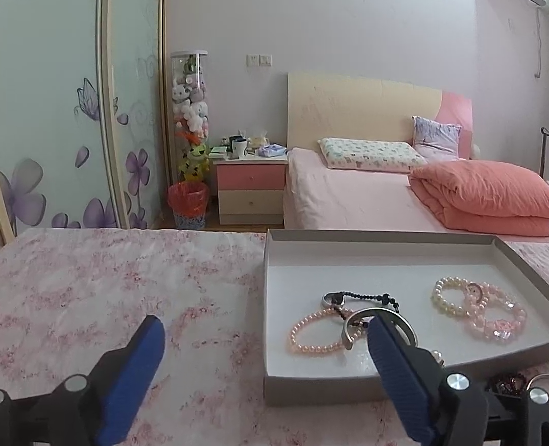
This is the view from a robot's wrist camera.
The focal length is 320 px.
Which sits closer to the camera, the pink bed located at (x=371, y=192) or the silver cuff located at (x=345, y=336), in this frame? silver cuff
Which sits closer to the camera, the shallow grey tray located at (x=319, y=389) or the nightstand located at (x=251, y=190), in this frame? shallow grey tray
Which sits closer to the camera, the spot at pixel (x=180, y=368) or the spot at pixel (x=101, y=315), in this frame? spot at pixel (x=180, y=368)
